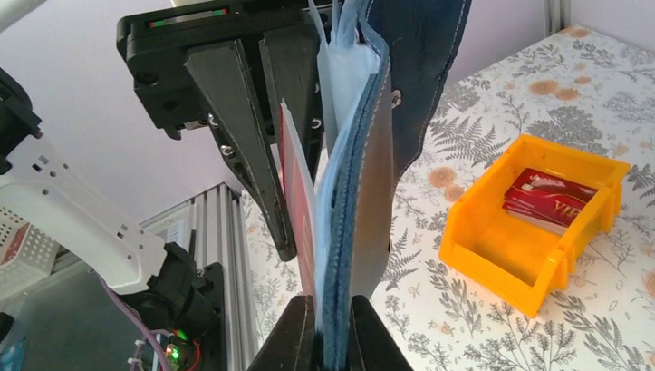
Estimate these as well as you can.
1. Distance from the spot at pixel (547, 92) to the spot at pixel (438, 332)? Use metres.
0.429 m
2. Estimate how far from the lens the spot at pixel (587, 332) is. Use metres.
0.376 m
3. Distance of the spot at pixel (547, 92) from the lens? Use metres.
0.616 m
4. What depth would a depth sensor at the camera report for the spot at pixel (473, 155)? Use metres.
0.588 m
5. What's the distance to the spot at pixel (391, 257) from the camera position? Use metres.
0.522 m
